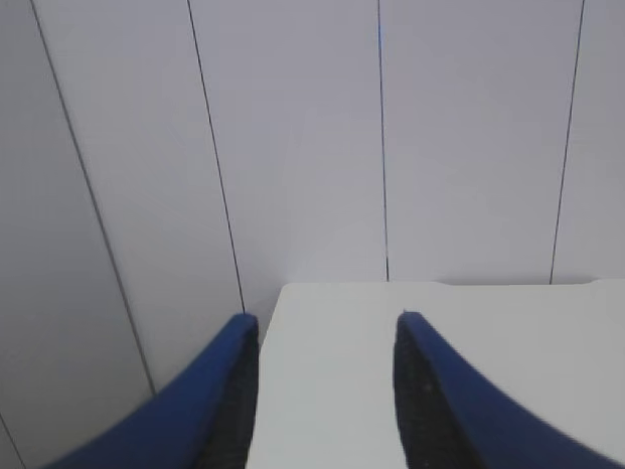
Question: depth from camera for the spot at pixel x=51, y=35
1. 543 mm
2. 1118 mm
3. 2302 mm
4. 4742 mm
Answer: 2.

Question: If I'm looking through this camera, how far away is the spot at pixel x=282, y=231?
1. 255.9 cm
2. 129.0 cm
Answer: 2.

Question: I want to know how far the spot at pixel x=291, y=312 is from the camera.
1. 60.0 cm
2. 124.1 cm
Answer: 2.

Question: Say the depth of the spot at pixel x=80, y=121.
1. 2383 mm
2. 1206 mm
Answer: 2.

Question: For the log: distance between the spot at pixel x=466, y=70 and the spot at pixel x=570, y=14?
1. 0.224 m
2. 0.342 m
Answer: 1.

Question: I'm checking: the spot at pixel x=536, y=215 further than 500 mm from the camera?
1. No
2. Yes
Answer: 2.

